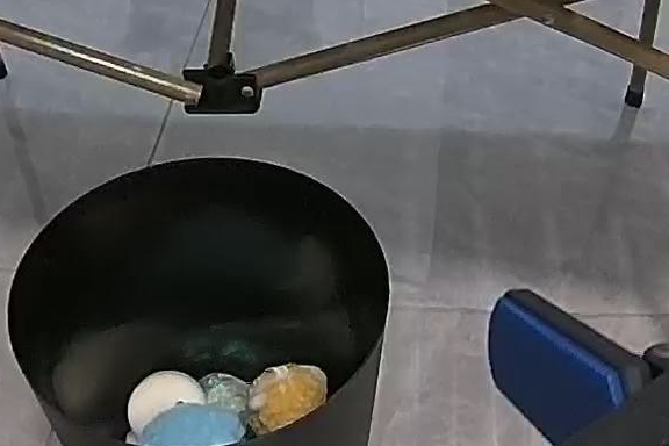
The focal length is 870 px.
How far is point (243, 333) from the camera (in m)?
0.650
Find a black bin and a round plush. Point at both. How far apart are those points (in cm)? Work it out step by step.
Black bin: at (217, 263), depth ≈ 60.6 cm
Round plush: at (159, 389), depth ≈ 63.0 cm
Gap across the image ≈ 11.4 cm
Depth gap = 63.0 − 60.6 = 2.4 cm
Distance = √(gap across the image² + depth gap²) = √(11.4² + 2.4²) = 11.6 cm
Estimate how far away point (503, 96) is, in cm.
100.5
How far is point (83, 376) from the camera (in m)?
0.583
